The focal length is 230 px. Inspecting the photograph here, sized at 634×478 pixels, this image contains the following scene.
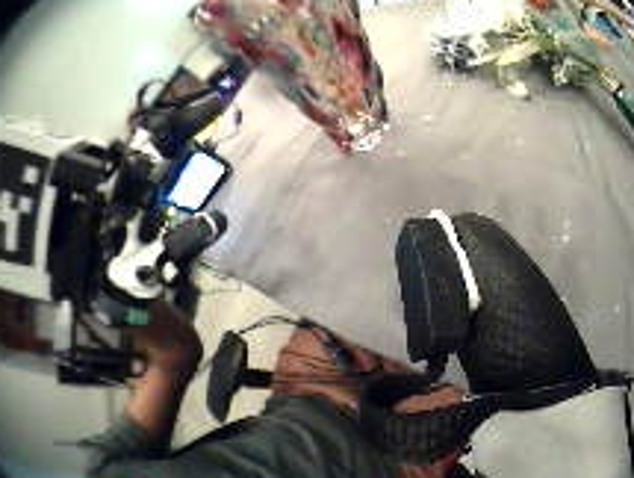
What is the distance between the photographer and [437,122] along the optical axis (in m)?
0.242

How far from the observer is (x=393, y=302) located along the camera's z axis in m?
0.203

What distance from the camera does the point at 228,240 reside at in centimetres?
39.8

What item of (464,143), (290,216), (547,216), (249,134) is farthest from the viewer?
(249,134)

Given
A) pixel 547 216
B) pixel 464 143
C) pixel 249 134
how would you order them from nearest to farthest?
1. pixel 547 216
2. pixel 464 143
3. pixel 249 134

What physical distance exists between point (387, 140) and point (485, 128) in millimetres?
120

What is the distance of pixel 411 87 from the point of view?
27.8cm

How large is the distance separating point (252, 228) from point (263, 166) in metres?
0.118

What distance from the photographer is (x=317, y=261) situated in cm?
27.3

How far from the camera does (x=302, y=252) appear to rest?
0.954 ft

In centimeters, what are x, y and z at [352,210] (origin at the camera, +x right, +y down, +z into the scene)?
(4.1, -3.4, 26.8)

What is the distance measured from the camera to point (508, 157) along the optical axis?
18.5cm

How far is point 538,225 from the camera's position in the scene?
152 millimetres

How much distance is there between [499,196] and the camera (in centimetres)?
18.1

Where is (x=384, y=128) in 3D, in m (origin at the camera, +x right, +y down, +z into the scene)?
(0.084, -0.145, 0.274)

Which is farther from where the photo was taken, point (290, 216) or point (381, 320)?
point (290, 216)

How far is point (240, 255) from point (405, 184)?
26.9cm

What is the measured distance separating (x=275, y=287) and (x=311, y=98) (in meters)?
0.227

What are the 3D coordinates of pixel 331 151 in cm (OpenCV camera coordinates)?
(1.9, -12.5, 31.9)

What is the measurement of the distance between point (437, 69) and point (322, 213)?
279 mm

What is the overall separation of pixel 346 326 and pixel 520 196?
223 millimetres

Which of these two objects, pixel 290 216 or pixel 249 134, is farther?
pixel 249 134

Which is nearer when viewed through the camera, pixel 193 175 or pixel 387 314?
pixel 387 314
